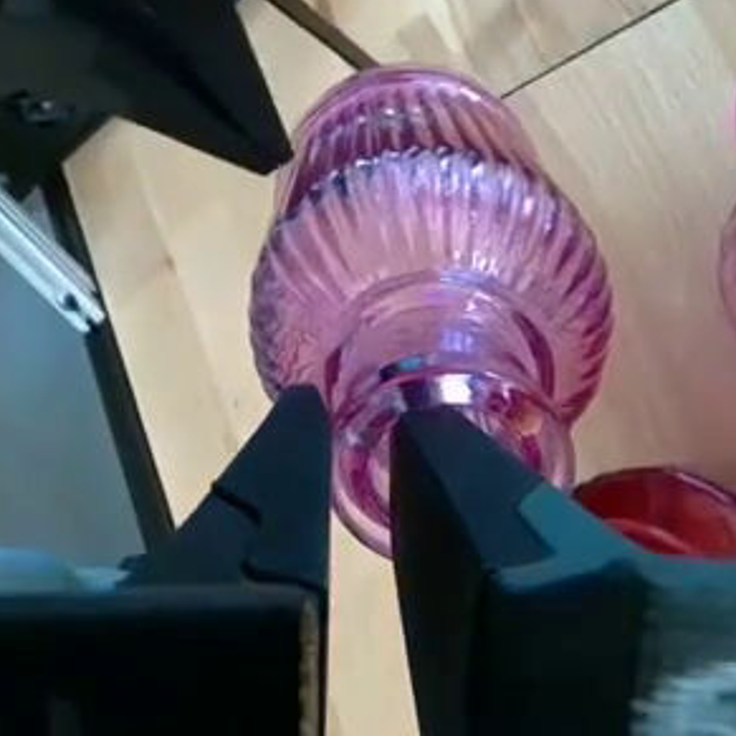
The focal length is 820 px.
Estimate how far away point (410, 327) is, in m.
0.113
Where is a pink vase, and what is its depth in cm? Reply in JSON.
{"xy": [428, 279], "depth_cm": 12.0}
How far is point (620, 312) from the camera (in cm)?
26.0
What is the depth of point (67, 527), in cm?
159.4
